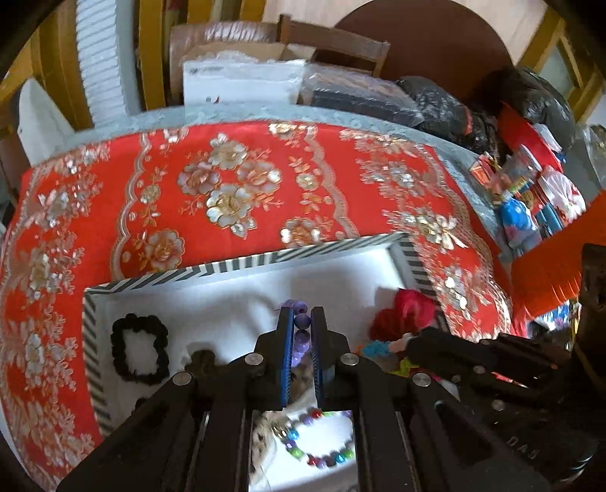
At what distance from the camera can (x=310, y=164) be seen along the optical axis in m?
0.311

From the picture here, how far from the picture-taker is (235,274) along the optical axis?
0.653 feet

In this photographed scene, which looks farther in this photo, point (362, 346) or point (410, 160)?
point (410, 160)

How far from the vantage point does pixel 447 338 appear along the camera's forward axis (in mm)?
118

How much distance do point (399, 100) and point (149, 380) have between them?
721mm

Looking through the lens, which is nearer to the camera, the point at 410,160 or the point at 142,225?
the point at 142,225

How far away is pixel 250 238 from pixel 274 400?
187 mm

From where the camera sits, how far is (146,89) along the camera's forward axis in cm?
55.0

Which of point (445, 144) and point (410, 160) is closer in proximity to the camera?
point (410, 160)

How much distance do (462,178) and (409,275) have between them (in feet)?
1.283

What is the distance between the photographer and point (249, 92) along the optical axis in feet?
1.309

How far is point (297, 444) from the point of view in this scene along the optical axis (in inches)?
5.94

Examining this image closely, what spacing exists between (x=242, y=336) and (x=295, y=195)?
0.175 meters

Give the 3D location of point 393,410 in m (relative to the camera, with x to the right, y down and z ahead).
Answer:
(0.026, 0.045, 0.053)

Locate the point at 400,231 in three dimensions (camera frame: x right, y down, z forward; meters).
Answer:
(0.130, -0.031, 0.294)

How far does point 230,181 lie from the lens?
0.266 meters

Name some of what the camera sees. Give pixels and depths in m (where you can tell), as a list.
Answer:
- black scrunchie [139,348]: 0.156 m
- multicoloured bead bracelet [322,451]
- tray [243,260]: 0.186 m

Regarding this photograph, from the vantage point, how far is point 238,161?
11.18 inches
